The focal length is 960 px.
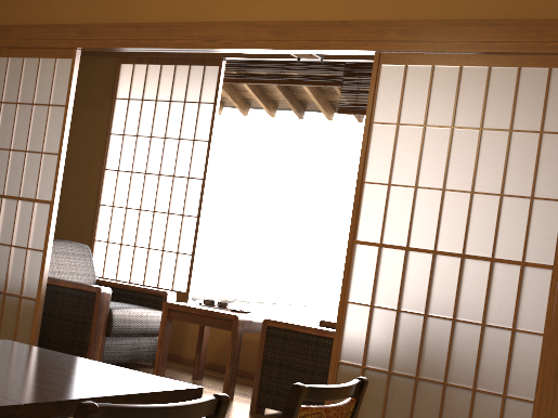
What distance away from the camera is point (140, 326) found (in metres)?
6.17

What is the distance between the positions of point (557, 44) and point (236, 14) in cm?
167

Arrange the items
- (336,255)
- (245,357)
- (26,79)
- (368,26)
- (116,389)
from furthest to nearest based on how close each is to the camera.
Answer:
(336,255) → (26,79) → (245,357) → (368,26) → (116,389)

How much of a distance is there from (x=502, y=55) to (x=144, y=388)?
2343 millimetres

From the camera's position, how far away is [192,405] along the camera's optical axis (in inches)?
80.7

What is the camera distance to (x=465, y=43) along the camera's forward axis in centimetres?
459

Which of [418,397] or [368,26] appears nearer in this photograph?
[368,26]

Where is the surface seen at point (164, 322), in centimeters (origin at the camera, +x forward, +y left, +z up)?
(583, 70, -69)

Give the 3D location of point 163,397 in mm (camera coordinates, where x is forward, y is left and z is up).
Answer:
(3301, 401, -656)

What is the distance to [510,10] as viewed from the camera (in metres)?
4.52

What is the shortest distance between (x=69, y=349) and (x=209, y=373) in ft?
3.83

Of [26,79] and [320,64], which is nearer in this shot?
[320,64]

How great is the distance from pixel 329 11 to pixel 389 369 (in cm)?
181

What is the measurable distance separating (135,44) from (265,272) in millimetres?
8457

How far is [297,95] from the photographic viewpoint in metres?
8.57

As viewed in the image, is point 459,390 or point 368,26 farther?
point 459,390

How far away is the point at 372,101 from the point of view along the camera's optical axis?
4.79 m

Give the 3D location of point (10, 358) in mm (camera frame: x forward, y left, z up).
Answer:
(3459, 991, -555)

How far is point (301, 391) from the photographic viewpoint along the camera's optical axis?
257cm

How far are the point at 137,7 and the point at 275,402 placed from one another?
2.37 meters

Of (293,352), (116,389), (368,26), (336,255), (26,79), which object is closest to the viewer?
(116,389)

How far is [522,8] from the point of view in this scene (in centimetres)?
450

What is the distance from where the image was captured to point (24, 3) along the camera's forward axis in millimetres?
5894
